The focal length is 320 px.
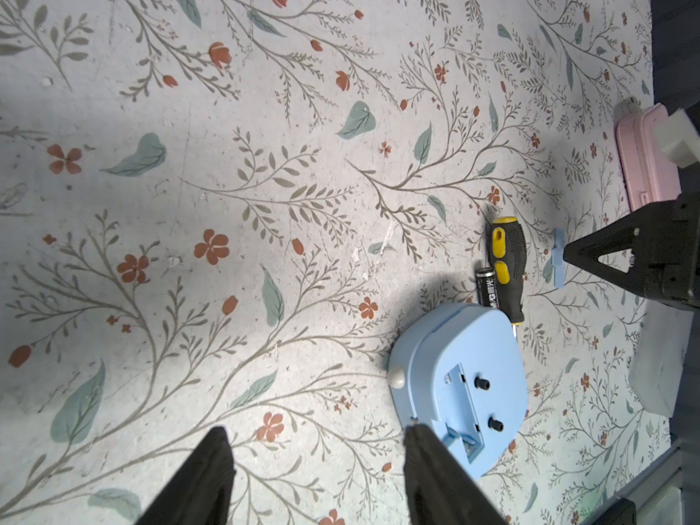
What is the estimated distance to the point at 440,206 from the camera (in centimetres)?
25.1

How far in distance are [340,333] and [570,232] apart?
302 millimetres

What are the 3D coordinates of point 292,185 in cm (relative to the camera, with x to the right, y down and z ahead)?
(-3.4, -4.1, 18.0)

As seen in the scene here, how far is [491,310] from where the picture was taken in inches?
8.56

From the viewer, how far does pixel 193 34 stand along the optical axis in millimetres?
150

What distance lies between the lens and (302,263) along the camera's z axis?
0.597 ft

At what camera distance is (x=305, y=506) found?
0.179 meters

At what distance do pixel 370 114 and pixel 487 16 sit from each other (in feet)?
0.559

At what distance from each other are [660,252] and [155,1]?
1.117 ft

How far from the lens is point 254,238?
16.5 centimetres

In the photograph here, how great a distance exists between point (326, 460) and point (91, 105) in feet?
0.679

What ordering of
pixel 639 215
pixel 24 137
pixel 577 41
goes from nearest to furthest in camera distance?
pixel 24 137 → pixel 639 215 → pixel 577 41

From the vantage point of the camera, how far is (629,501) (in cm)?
41.8

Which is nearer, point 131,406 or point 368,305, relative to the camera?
point 131,406

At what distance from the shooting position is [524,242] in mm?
268

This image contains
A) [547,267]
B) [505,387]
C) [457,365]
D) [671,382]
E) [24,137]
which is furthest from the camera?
[671,382]

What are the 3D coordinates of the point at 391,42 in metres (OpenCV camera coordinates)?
(0.028, -0.144, 0.227)

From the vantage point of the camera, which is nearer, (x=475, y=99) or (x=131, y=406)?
(x=131, y=406)

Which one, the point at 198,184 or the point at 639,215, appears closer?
the point at 198,184

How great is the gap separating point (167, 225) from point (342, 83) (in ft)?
0.442

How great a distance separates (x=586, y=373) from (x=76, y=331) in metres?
0.457

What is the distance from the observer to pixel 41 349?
113mm

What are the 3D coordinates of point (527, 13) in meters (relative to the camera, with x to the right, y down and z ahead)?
(0.170, -0.227, 0.331)
